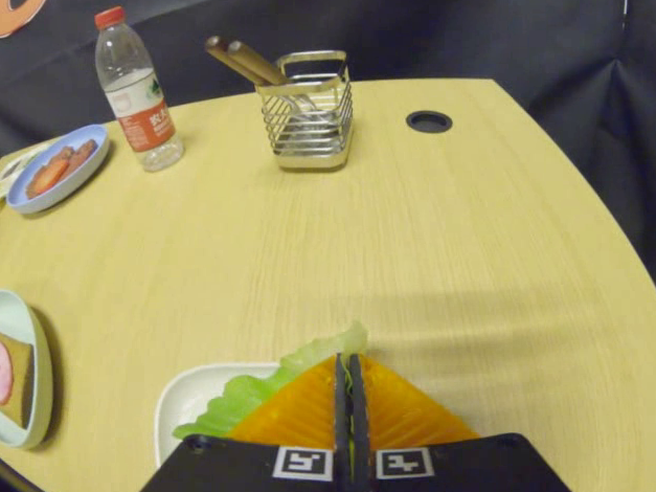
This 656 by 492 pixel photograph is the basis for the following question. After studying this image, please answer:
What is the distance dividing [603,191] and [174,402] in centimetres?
84.5

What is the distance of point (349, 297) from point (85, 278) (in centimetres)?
25.7

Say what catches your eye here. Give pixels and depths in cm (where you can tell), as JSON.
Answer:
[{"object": "white tray", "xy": [188, 399], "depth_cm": 17.9}, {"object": "frilly pale-green leafy greens", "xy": [261, 385]}, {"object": "pale-blue plate", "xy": [26, 338]}, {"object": "light wooden table", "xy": [408, 249], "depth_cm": 25.6}, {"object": "wire utensil basket", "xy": [308, 118]}]

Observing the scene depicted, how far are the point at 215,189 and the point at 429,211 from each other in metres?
0.22

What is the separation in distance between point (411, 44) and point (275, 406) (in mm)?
674

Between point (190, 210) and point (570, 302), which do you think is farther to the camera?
point (190, 210)

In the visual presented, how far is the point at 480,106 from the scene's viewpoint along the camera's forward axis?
39.3 cm

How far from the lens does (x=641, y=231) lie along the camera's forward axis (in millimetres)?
455

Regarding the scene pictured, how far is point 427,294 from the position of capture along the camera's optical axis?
225mm

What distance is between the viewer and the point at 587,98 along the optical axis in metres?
0.51

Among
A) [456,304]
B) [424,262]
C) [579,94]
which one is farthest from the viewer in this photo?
[579,94]

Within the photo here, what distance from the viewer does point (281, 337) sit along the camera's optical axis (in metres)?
0.21

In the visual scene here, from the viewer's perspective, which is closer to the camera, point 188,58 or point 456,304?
point 456,304

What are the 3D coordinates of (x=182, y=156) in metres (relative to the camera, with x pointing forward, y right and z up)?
(0.396, -0.192, 0.128)

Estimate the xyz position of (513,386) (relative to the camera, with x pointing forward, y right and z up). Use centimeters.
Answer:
(16.6, 10.9, -10.3)

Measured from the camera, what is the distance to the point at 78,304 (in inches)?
9.60

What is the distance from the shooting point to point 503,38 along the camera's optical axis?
1.543 ft

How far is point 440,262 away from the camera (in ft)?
0.80
